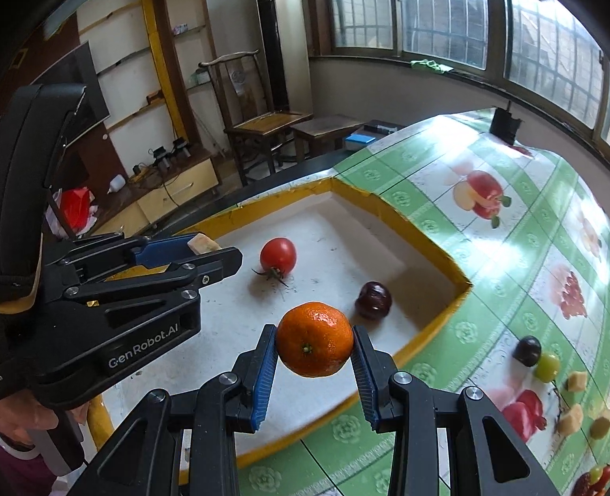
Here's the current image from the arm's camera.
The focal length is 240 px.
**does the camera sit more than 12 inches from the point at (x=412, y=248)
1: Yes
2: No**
2: No

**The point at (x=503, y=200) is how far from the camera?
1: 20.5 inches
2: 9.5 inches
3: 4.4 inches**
2: 9.5 inches

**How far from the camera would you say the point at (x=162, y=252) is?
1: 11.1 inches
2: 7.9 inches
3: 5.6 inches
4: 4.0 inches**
3: 5.6 inches

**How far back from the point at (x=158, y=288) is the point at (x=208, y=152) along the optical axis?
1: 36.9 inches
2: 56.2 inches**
2: 56.2 inches

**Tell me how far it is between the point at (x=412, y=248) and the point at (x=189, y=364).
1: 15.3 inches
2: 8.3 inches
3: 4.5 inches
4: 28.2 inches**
2: 8.3 inches

